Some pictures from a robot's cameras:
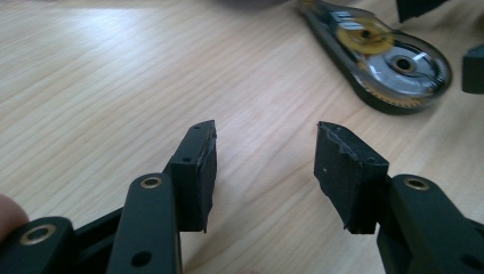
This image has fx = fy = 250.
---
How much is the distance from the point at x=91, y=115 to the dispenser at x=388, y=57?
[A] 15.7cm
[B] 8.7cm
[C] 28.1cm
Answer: [A]
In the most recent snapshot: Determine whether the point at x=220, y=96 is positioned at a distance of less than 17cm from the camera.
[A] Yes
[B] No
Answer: [A]
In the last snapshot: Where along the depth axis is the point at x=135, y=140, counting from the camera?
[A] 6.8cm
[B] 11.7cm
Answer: [B]
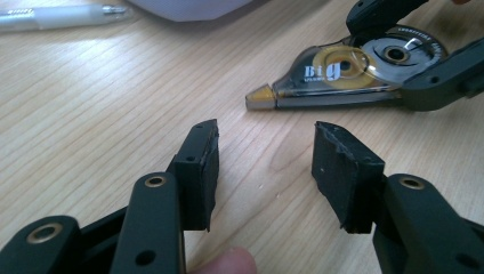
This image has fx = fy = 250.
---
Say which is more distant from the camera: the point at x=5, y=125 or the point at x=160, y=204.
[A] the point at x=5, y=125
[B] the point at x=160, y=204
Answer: [A]
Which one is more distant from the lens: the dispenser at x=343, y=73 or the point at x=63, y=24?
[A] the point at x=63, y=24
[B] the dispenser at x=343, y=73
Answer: [A]
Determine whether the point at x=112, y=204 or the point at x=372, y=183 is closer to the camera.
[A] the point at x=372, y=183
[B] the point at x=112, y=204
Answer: [A]
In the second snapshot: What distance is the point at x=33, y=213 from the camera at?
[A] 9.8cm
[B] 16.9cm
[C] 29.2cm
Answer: [A]
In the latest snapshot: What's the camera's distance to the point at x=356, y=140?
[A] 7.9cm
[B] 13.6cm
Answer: [A]
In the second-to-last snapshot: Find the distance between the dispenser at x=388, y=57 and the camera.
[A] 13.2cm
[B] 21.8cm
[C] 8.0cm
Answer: [A]
